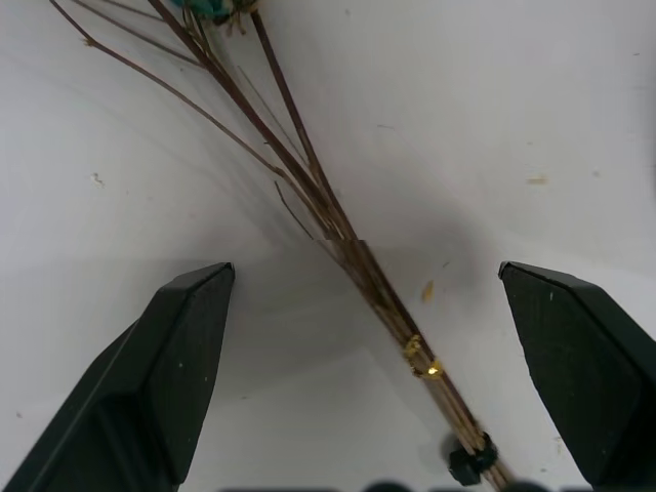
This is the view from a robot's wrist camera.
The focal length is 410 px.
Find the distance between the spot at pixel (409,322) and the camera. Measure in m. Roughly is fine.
I'd say 0.11 meters.

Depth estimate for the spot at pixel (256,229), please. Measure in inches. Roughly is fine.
The spot at pixel (256,229) sits about 4 inches away.

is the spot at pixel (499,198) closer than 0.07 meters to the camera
no

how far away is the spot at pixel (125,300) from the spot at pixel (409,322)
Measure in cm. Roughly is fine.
I get 8 centimeters.

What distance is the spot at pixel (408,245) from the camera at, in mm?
It's about 119 millimeters away.

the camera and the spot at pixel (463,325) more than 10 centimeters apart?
yes

